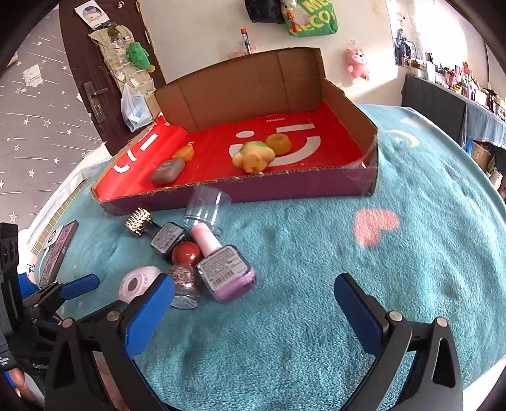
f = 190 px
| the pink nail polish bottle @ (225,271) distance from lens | 13.1 cm |
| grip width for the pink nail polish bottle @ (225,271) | 3.4 cm |
